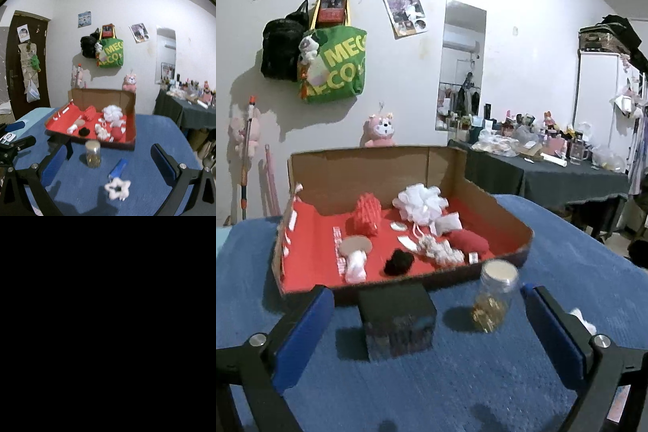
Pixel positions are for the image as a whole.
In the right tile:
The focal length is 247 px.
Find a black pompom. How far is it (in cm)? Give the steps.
Location: (398, 263)
Opposite edges: (387, 259), (411, 267)
Size in pixels = √((411 - 387)² + (267 - 259)²) = 25 px
True size ≈ 3.4 cm
Distance = focal length × true size / size in pixels = 247 × 3.4 / 25 = 33.6 cm
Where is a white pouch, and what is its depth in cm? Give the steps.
Location: (449, 222)
Opposite edges: (430, 229), (459, 220)
Size in pixels = √((459 - 430)² + (229 - 220)²) = 30 px
True size ≈ 5.7 cm
Distance = focal length × true size / size in pixels = 247 × 5.7 / 30 = 46.9 cm
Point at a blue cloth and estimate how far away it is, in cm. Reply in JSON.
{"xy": [430, 395], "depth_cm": 18.5}
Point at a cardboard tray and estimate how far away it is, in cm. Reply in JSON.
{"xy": [511, 220], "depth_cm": 38.9}
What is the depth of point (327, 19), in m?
0.806
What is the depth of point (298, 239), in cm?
34.5
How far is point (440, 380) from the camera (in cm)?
20.2
